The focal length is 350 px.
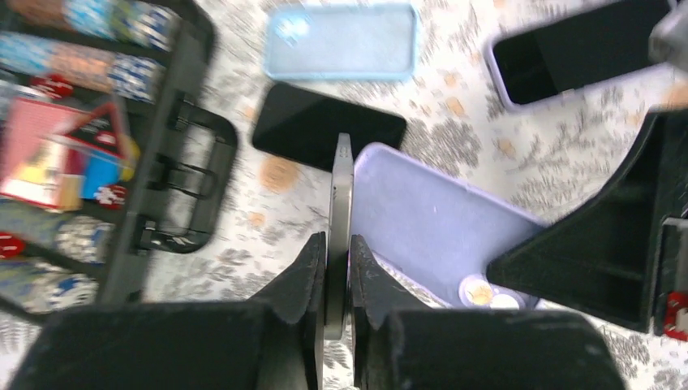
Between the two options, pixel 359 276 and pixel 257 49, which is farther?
pixel 257 49

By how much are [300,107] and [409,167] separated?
0.475 ft

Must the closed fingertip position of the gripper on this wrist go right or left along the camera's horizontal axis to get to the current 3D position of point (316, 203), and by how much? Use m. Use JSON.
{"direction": "left", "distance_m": 0.026}

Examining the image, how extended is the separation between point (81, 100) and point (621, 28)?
495mm

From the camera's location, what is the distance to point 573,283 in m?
0.181

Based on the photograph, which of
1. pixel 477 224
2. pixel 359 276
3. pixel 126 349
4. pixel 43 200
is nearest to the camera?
pixel 126 349

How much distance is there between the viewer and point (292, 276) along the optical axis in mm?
96

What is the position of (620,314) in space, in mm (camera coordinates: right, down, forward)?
(130, 55, 163)

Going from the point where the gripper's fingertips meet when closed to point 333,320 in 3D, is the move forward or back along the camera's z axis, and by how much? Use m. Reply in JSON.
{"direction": "back", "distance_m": 0.026}

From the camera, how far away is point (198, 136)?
364mm

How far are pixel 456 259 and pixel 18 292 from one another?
0.368m

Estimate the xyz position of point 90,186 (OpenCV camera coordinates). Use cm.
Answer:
(-23.8, -1.1, 32.2)

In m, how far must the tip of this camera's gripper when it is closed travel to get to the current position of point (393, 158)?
0.118

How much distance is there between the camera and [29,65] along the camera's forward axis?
0.332 meters

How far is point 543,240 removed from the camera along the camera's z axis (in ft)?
0.628

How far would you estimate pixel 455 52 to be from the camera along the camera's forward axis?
0.331m

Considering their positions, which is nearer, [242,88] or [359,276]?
[359,276]

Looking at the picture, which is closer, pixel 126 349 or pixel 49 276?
pixel 126 349

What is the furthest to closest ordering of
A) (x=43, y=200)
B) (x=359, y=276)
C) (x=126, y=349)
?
(x=43, y=200) > (x=359, y=276) > (x=126, y=349)

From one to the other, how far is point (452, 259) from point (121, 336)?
0.728ft

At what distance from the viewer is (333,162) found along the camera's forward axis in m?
0.330

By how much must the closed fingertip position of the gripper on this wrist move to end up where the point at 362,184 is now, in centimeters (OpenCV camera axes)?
(1.4, -2.9, 10.4)

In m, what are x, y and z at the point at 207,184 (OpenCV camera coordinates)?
(-0.133, -0.014, 0.335)

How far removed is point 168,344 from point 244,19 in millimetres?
409

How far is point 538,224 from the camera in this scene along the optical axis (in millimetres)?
205

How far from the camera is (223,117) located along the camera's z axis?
1.109ft

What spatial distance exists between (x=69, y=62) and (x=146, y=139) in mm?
103
